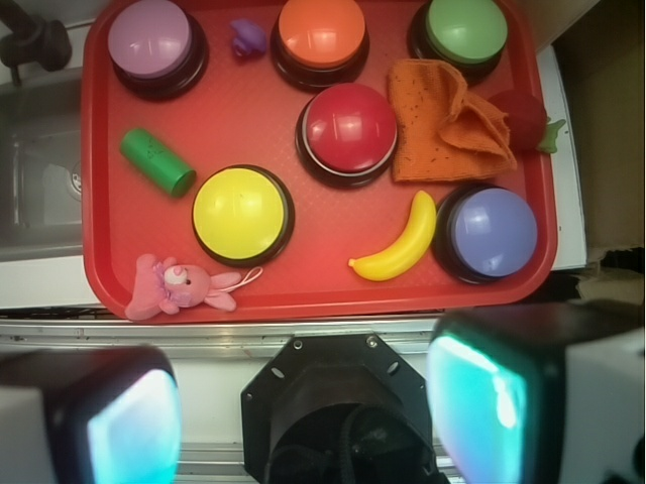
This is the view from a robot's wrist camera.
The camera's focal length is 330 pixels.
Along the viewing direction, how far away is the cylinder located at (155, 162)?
259 mm.
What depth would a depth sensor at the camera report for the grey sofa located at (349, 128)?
Not in frame.
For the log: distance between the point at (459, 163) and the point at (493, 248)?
76 mm.
